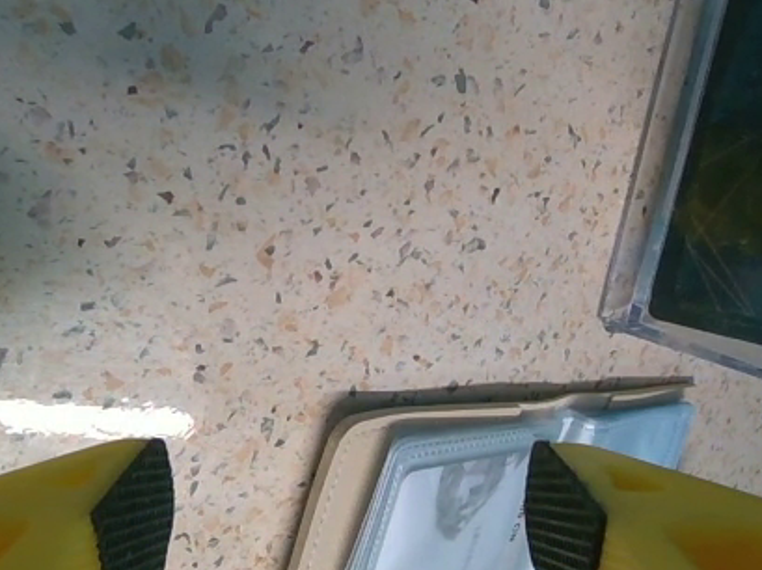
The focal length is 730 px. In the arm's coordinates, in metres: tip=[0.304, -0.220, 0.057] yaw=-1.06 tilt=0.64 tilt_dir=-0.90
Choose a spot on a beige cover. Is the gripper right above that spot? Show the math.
Beige cover: pixel (358, 444)
Spot straight below the gripper: (195, 327)
Gap right in the image ≈ 0.031 m
Gap up in the image ≈ -0.037 m
Image right, in the arm's axes = (cos(yaw), sin(yaw)) = (cos(-1.06), sin(-1.06)) = (0.489, -0.872)
Image up, in the arm's axes = (-sin(yaw), cos(yaw)) = (0.872, 0.489)
Move = gap right × image right + gap up × image up = 0.031 × (0.489, -0.872) + (-0.037) × (0.872, 0.489) = (-0.017, -0.045) m
New position = tip + move = (0.304, -0.220) + (-0.017, -0.045) = (0.287, -0.265) m
Length of the move = √((-0.017)² + (-0.045)²) = 0.048 m
Lined up (within 0.02 m)? 0.048 ≥ 0.02, so no
